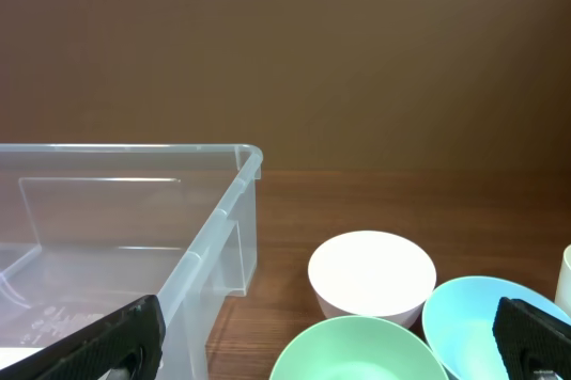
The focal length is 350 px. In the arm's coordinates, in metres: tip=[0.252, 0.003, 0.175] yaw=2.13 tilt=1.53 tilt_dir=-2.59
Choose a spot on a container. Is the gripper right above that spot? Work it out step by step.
Container: at (354, 347)
Where the gripper would land: below the picture
Gap right in the picture ≈ 0.013 m
Gap up in the picture ≈ 0.121 m
Picture right, in the arm's axes = (cos(yaw), sin(yaw)) = (cos(2.13), sin(2.13)) = (-0.531, 0.848)
Picture up, in the arm's axes = (-sin(yaw), cos(yaw)) = (-0.848, -0.531)
Move = gap right * picture right + gap up * picture up = 0.013 * (-0.531, 0.848) + 0.121 * (-0.848, -0.531) = (-0.110, -0.053) m
Goal = tip + move = (0.252, 0.003) + (-0.110, -0.053) = (0.142, -0.050) m
Distance to move = sqrt((-0.110)^2 + (-0.053)^2) = 0.122 m
Lined up (within 0.02 m)? 0.122 >= 0.02, so no
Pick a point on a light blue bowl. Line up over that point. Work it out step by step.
Light blue bowl: at (459, 314)
Where the gripper would land: below the picture
Gap right in the picture ≈ 0.110 m
Gap up in the picture ≈ 0.161 m
Picture right, in the arm's axes = (cos(yaw), sin(yaw)) = (cos(2.13), sin(2.13)) = (-0.531, 0.848)
Picture up, in the arm's axes = (-sin(yaw), cos(yaw)) = (-0.848, -0.531)
Move = gap right * picture right + gap up * picture up = 0.110 * (-0.531, 0.848) + 0.161 * (-0.848, -0.531) = (-0.195, 0.008) m
Goal = tip + move = (0.252, 0.003) + (-0.195, 0.008) = (0.057, 0.011) m
Distance to move = sqrt((-0.195)^2 + 0.008^2) = 0.195 m
Lined up before the move (within 0.02 m)? 0.195 >= 0.02, so no
